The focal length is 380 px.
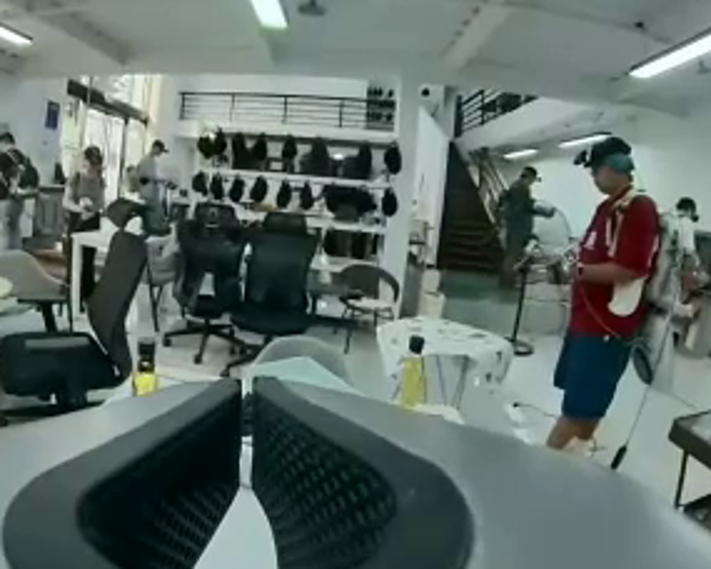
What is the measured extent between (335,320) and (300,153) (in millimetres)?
1668

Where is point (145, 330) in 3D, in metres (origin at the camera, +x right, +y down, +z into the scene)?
(-1.666, 0.441, 2.799)

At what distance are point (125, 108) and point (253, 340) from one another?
3.675 meters

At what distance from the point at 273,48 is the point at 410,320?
3.112m

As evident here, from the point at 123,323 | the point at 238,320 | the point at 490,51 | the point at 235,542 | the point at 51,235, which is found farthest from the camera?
the point at 51,235

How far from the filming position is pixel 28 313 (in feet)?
5.566

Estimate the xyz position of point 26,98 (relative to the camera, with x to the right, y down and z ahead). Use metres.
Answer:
(-4.434, -2.410, 3.424)

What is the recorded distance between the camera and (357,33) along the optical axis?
3157 millimetres

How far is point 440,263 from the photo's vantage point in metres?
5.826

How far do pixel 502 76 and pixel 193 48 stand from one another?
3466mm

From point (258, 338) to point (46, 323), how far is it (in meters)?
1.827

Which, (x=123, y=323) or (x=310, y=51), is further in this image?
(x=310, y=51)

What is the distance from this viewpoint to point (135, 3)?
2245 millimetres

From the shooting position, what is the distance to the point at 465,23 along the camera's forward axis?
286.5 cm

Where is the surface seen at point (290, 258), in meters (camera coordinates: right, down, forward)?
(-0.471, -0.186, 2.778)

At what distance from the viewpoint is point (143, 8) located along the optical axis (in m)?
2.342

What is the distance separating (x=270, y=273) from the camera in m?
2.761

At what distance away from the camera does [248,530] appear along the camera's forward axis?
538mm

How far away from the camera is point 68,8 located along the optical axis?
188.9cm

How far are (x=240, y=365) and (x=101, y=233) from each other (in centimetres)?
163.2

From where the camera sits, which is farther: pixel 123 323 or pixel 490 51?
pixel 490 51

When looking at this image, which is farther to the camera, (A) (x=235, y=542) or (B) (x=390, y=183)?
(B) (x=390, y=183)

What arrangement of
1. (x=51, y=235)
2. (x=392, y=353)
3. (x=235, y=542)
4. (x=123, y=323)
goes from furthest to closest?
(x=51, y=235)
(x=392, y=353)
(x=123, y=323)
(x=235, y=542)
